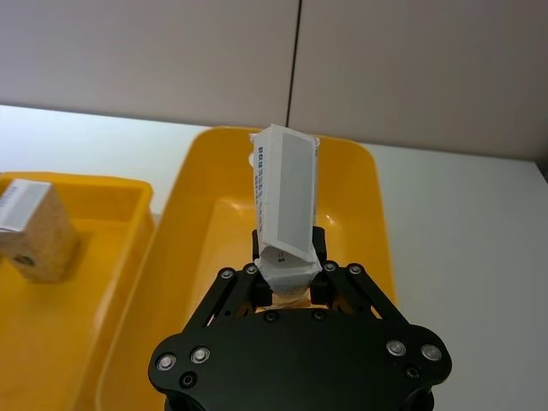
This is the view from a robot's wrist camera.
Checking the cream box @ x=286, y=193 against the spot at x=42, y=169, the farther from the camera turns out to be the spot at x=42, y=169.
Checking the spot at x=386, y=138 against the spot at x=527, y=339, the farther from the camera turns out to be the spot at x=386, y=138.
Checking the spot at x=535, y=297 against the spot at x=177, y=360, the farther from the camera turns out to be the spot at x=535, y=297.
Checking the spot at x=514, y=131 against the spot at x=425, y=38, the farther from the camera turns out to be the spot at x=514, y=131.
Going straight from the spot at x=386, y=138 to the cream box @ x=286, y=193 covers 42.0 centimeters.
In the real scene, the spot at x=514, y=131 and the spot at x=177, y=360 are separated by 53.9 centimeters, point to point.
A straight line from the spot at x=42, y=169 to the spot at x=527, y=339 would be 65.1 centimeters long.
